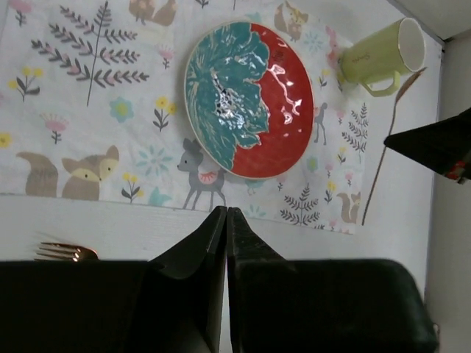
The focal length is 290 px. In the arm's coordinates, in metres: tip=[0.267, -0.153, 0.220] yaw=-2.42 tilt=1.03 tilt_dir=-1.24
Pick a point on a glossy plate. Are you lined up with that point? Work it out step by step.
Glossy plate: at (249, 98)
Where the gripper would land if lowered vertically: (134, 200)
Error right in the image ~ 0.152 m
Error up in the image ~ 0.138 m
Image right, in the arm's axes = (cos(yaw), sin(yaw)) = (cos(-2.42), sin(-2.42)) = (-0.751, -0.661)
Image up, in the arm's axes = (-sin(yaw), cos(yaw)) = (0.661, -0.751)
Move = error right * image right + error up * image up = 0.152 * (-0.751, -0.661) + 0.138 * (0.661, -0.751) = (-0.023, -0.204) m
Goal = tip + move = (0.267, -0.153) + (-0.023, -0.204) = (0.244, -0.357) m
Length of the move = sqrt((-0.023)**2 + (-0.204)**2) = 0.205 m
Lined up (within 0.02 m)? 0.205 >= 0.02, so no
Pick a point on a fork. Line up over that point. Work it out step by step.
Fork: at (53, 250)
Where the gripper would land if lowered vertically: (134, 200)
Error right in the image ~ -0.080 m
Error up in the image ~ -0.048 m
Image right, in the arm's axes = (cos(yaw), sin(yaw)) = (cos(-2.42), sin(-2.42)) = (-0.751, -0.661)
Image up, in the arm's axes = (-sin(yaw), cos(yaw)) = (0.661, -0.751)
Move = error right * image right + error up * image up = -0.080 * (-0.751, -0.661) + (-0.048) * (0.661, -0.751) = (0.028, 0.089) m
Goal = tip + move = (0.267, -0.153) + (0.028, 0.089) = (0.295, -0.064) m
Length of the move = sqrt(0.028**2 + 0.089**2) = 0.093 m
Lined up before the move (within 0.02 m)? 0.093 >= 0.02, so no
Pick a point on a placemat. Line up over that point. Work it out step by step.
Placemat: at (96, 128)
Where the gripper would land if lowered vertically: (134, 200)
Error right in the image ~ -0.041 m
Error up in the image ~ 0.079 m
Image right, in the arm's axes = (cos(yaw), sin(yaw)) = (cos(-2.42), sin(-2.42)) = (-0.751, -0.661)
Image up, in the arm's axes = (-sin(yaw), cos(yaw)) = (0.661, -0.751)
Move = error right * image right + error up * image up = -0.041 * (-0.751, -0.661) + 0.079 * (0.661, -0.751) = (0.083, -0.032) m
Goal = tip + move = (0.267, -0.153) + (0.083, -0.032) = (0.350, -0.185) m
Length of the move = sqrt(0.083**2 + (-0.032)**2) = 0.089 m
Lined up before the move (within 0.02 m)? 0.089 >= 0.02, so no
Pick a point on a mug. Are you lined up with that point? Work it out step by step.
Mug: at (391, 53)
Where the gripper would land if lowered vertically: (134, 200)
Error right in the image ~ 0.350 m
Error up in the image ~ 0.214 m
Image right, in the arm's axes = (cos(yaw), sin(yaw)) = (cos(-2.42), sin(-2.42)) = (-0.751, -0.661)
Image up, in the arm's axes = (-sin(yaw), cos(yaw)) = (0.661, -0.751)
Move = error right * image right + error up * image up = 0.350 * (-0.751, -0.661) + 0.214 * (0.661, -0.751) = (-0.121, -0.392) m
Goal = tip + move = (0.267, -0.153) + (-0.121, -0.392) = (0.146, -0.545) m
Length of the move = sqrt((-0.121)**2 + (-0.392)**2) = 0.410 m
Lined up (within 0.02 m)? 0.410 >= 0.02, so no
